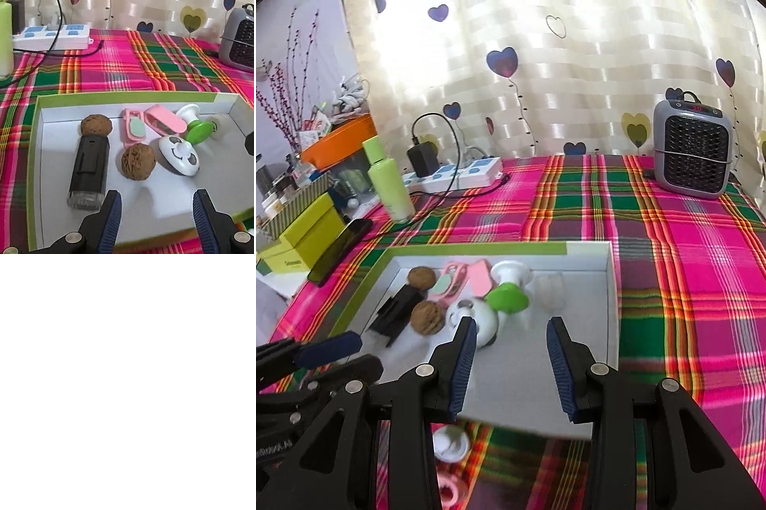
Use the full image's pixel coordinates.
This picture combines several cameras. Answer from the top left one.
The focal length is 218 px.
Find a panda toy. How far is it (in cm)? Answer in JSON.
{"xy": [179, 155], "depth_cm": 19.0}
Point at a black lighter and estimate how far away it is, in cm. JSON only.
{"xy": [88, 172], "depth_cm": 15.6}
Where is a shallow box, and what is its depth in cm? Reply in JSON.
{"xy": [35, 148], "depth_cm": 15.8}
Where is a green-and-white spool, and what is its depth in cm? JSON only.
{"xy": [197, 130], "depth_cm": 21.3}
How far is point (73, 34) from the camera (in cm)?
32.8
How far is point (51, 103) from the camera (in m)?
0.193
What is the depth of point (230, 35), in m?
0.382
